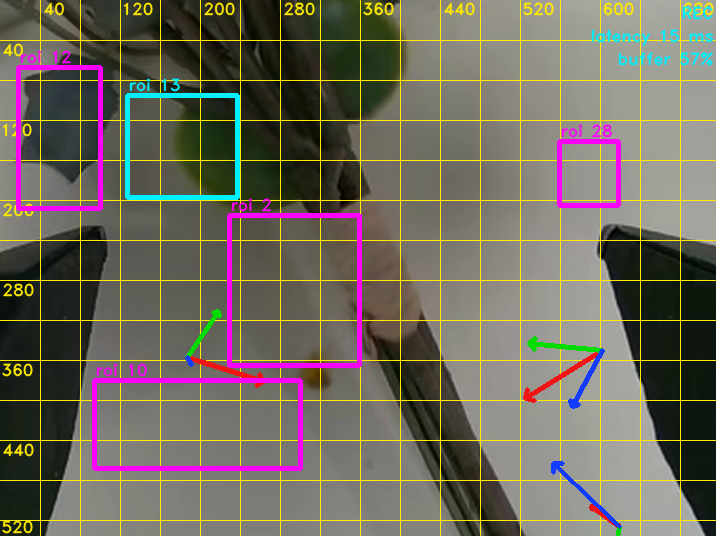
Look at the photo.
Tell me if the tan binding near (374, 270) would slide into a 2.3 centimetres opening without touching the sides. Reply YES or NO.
YES
